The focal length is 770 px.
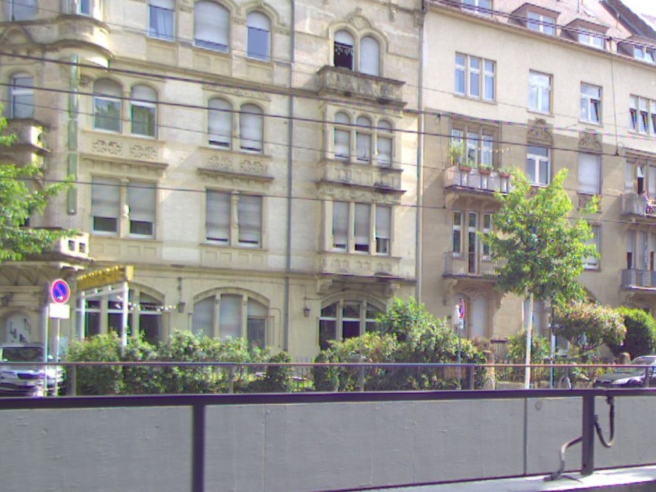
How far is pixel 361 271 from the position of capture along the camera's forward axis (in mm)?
31401

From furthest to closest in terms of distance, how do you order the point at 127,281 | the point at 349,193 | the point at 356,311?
1. the point at 356,311
2. the point at 349,193
3. the point at 127,281

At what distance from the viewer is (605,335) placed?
30.4 meters

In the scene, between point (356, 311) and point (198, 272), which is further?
point (356, 311)

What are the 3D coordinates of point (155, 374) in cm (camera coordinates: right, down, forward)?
(-500, 367, 2361)

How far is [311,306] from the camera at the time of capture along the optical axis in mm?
31529

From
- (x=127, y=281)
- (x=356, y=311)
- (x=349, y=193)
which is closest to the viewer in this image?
(x=127, y=281)

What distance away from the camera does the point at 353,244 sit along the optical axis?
3728 centimetres

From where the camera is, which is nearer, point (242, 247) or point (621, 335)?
point (242, 247)

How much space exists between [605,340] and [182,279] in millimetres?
18935

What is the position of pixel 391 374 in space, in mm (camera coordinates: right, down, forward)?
(2188, 4255, 26221)

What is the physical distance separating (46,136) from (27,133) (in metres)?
0.71

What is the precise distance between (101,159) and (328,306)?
14.0 meters

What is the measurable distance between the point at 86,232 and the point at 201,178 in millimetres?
4464

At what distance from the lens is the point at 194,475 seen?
1072 centimetres

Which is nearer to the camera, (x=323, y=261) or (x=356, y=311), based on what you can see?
(x=323, y=261)

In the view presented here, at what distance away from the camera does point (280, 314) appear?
3116 cm

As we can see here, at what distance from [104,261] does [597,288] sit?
891 inches

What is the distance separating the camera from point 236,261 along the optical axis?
1210 inches

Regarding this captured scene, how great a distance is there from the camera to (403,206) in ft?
110

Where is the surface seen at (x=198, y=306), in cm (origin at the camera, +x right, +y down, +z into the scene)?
(-481, 227, 3047)

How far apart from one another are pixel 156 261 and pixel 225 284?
8.57 feet

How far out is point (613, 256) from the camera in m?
37.6
